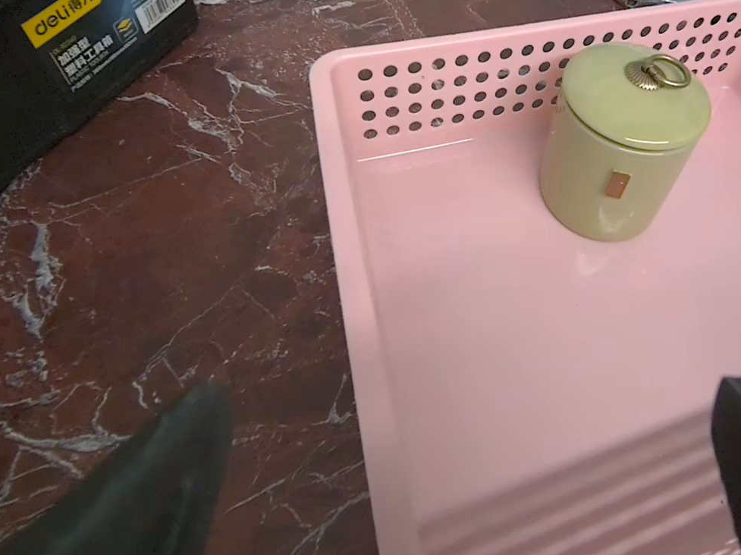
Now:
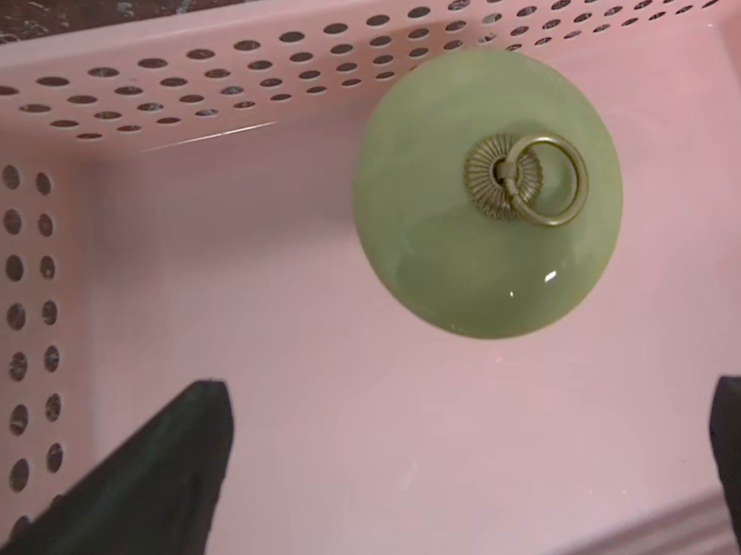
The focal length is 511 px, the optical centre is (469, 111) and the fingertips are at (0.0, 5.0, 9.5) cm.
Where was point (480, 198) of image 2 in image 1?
[636, 79]
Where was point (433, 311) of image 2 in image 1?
[621, 127]
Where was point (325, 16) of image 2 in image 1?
[523, 39]
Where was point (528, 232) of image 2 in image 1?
[664, 92]
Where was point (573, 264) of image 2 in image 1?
[691, 109]
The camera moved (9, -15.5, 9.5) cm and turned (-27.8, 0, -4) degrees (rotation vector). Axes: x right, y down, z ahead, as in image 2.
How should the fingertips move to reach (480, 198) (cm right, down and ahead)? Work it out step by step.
Match in image 1: (636, 79)
Lens distortion: small
Corrected for the turn = (636, 79) rotated by (27.8, 0, 4) degrees = (675, -185)
Parallax in y = -185 - 198 = -383 px
Pixels from centre = -185 - 111 = -296 px
Depth = (focal length * move down - pixels from centre * move ahead) / parallax = (511 * (-15.5) - (-296) * 9.5) / (-383) = (-7920.5 - (-2812)) / (-383) = -5108.5 / (-383) = 13.3 cm
Right of the camera ≈ 0.3 cm
Down from the camera ≈ 2.1 cm
Offset = (right, down, depth) - fingertips = (0.3, 2.1, 13.3) - (0.0, 5.0, 9.5) = (0.3, -2.9, 3.8) cm
Would the fingertips close on that exact spot? no
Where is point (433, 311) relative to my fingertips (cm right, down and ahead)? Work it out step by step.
Match in image 1: (621, 127)
Lens distortion: small
Corrected for the turn = (621, 127) rotated by (27.8, 0, 4) degrees = (645, -125)
Parallax in y = -125 - 311 = -436 px
Pixels from centre = -125 - 111 = -236 px
Depth = (focal length * move down - pixels from centre * move ahead) / parallax = (511 * (-15.5) - (-236) * 9.5) / (-436) = (-7920.5 - (-2242)) / (-436) = -5678.5 / (-436) = 13.0 cm
Right of the camera ≈ -0.9 cm
Down from the camera ≈ 4.8 cm
Offset = (right, down, depth) - fingertips = (-0.9, 4.8, 13.0) - (0.0, 5.0, 9.5) = (-0.9, -0.2, 3.5) cm
Would the fingertips close on that exact spot? no
